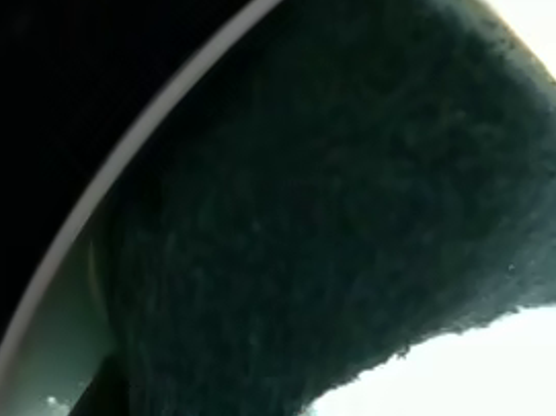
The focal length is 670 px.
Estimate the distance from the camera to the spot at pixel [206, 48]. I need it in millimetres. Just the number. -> 85
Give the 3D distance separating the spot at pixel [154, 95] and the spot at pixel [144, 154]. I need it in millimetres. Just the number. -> 8
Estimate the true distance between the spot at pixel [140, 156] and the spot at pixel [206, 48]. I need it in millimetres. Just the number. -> 17
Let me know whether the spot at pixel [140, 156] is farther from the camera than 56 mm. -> Yep
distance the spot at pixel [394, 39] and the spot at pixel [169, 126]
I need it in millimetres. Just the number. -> 30
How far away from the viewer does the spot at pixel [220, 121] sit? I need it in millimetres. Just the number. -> 84
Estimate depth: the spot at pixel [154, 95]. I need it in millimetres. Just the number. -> 85
